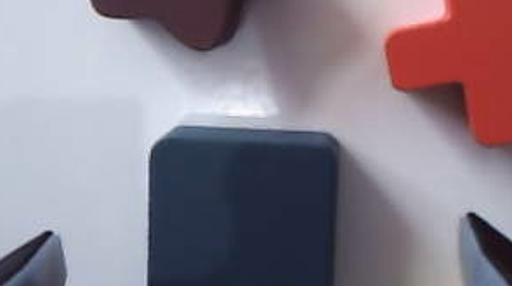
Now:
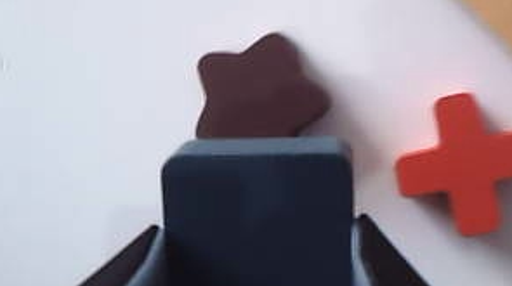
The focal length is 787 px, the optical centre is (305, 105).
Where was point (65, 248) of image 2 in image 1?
out of view
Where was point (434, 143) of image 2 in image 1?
[442, 13]
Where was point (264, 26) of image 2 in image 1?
out of view
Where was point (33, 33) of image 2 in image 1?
out of view
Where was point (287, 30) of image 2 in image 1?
out of view
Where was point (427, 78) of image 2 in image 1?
out of view
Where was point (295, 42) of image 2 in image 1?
out of view
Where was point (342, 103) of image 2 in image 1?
out of view
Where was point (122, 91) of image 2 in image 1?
out of view
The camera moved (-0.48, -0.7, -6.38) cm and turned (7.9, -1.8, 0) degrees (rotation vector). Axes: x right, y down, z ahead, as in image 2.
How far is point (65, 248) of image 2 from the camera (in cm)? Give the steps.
In image 1: out of view, so can't triangulate
Depth ≈ 22.8 cm
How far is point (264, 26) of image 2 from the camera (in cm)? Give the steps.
In image 1: out of view, so can't triangulate
Depth ≈ 21.6 cm
